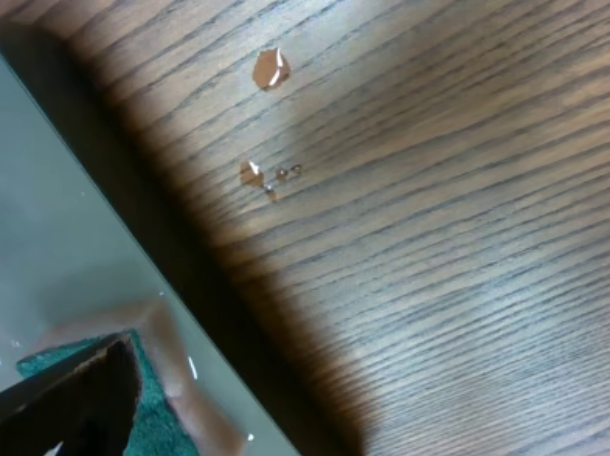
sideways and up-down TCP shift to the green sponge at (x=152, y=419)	Left: 3.8 inches / down: 4.4 inches
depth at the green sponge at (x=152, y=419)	8.4 inches
